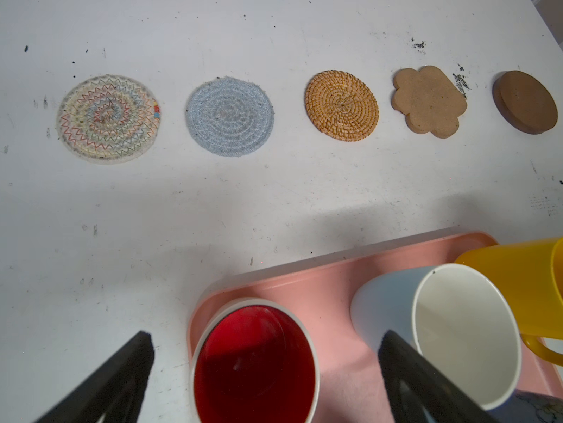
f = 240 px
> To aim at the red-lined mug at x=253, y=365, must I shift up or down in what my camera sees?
down
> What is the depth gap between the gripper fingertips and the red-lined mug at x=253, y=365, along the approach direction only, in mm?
70 millimetres
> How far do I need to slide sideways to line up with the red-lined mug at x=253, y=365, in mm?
left: 10 millimetres
